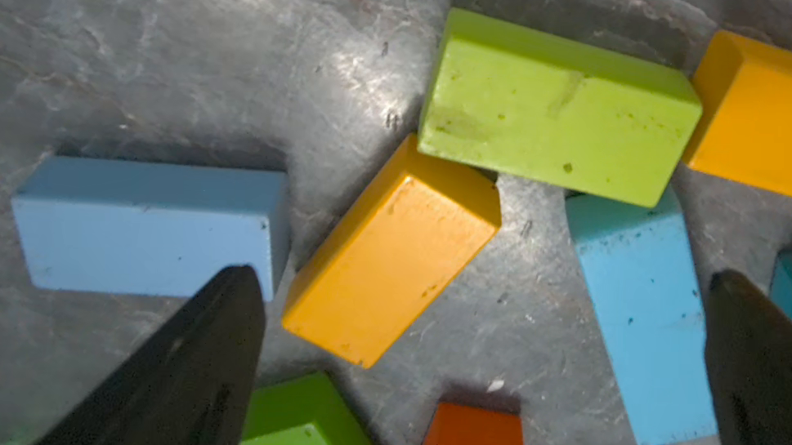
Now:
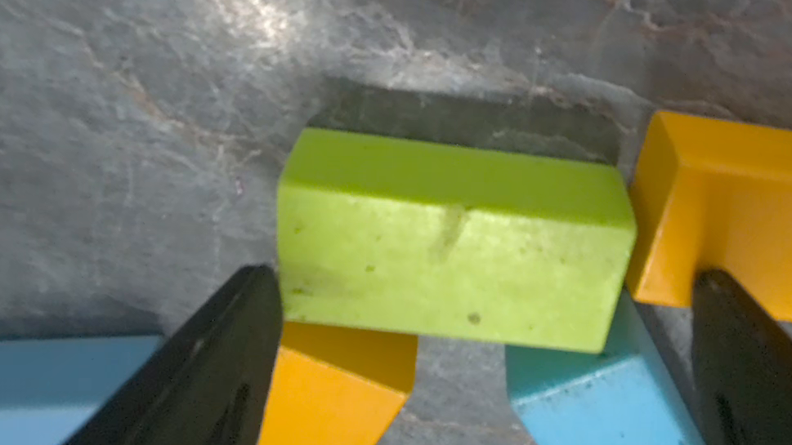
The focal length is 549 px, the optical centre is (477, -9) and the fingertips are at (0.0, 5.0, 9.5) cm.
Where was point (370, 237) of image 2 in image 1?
[507, 90]
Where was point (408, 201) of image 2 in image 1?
[544, 64]
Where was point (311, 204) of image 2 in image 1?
[470, 57]
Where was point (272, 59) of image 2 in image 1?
out of view
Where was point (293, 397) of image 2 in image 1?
[408, 222]
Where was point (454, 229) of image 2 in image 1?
[572, 92]
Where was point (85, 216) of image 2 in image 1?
[250, 60]
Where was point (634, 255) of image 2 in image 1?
[696, 130]
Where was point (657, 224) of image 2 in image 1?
[717, 107]
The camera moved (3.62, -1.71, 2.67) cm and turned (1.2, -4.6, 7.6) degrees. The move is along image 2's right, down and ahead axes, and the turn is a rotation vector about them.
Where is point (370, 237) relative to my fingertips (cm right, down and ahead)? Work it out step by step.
Same point in image 1: (507, 90)
Lens distortion: small
Corrected for the turn = (507, 90) rotated by (-1.2, 4.6, -7.6) degrees = (565, 95)
Parallax in x = 565 - 370 = 195 px
Pixels from centre = 565 - 477 = 88 px
Depth = (focal length * move right - pixels from centre * move ahead) / parallax = (549 * 3.62 - 88 * 2.67) / 195 = (1987.38 - 234.96) / 195 = 1752.42 / 195 = 9.0 cm
Right of the camera ~ -1.8 cm
Down from the camera ~ 3.8 cm
Offset = (right, down, depth) - fingertips = (-1.8, 3.8, 9.0) - (0.0, 5.0, 9.5) = (-1.8, -1.2, -0.5) cm
Would closing now pinch that exact spot? maybe
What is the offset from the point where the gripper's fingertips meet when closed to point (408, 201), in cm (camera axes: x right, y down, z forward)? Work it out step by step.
Same point in image 1: (544, 64)
Lens distortion: small
Corrected for the turn = (544, 64) rotated by (-1.2, 4.6, -7.6) degrees = (599, 64)
Parallax in x = 599 - 408 = 191 px
Pixels from centre = 599 - 477 = 122 px
Depth = (focal length * move right - pixels from centre * move ahead) / parallax = (549 * 3.62 - 122 * 2.67) / 191 = (1987.38 - 325.74) / 191 = 1661.64 / 191 = 8.7 cm
Right of the camera ~ -1.1 cm
Down from the camera ~ 3.1 cm
Offset = (right, down, depth) - fingertips = (-1.1, 3.1, 8.7) - (0.0, 5.0, 9.5) = (-1.1, -1.9, -0.8) cm
Would closing now pinch that exact spot? no
